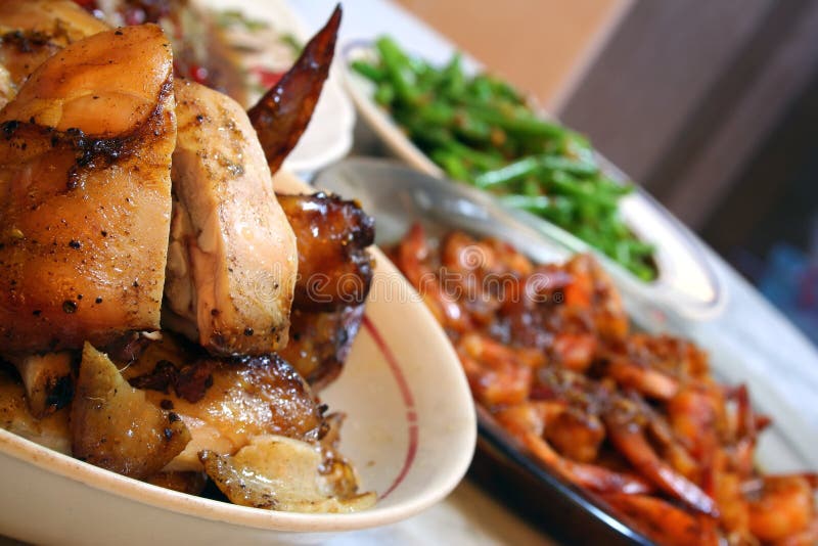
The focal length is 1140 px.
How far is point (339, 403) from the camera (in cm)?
43.1
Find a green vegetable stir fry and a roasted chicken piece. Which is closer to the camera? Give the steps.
Green vegetable stir fry: at (505, 149), depth: about 76.3 cm
Roasted chicken piece: at (226, 231), depth: about 37.1 cm
Comparison: 37.1 < 76.3
Answer: roasted chicken piece
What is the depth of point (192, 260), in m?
0.374
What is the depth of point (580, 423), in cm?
48.4
